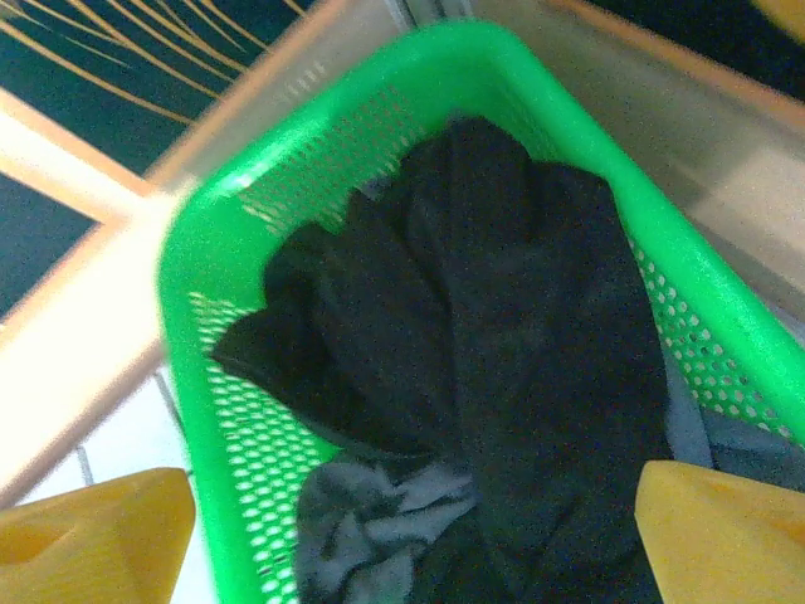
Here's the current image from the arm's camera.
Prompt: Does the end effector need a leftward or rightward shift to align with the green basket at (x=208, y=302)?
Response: left

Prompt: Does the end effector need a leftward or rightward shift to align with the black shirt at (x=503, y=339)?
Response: right

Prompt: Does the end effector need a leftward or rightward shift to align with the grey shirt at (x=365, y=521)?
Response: left

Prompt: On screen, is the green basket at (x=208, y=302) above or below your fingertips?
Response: Above.

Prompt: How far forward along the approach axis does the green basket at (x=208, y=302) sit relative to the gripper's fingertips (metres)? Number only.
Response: 0.223

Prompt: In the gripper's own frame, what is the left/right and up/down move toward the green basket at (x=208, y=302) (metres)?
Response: left 0.130 / down 0.069

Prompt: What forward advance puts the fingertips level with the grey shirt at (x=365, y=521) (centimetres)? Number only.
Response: 12.3

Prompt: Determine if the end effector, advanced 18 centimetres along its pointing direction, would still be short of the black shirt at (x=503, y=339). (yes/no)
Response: No.

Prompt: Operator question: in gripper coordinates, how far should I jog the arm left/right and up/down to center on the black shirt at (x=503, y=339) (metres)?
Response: right 0.041 / down 0.036

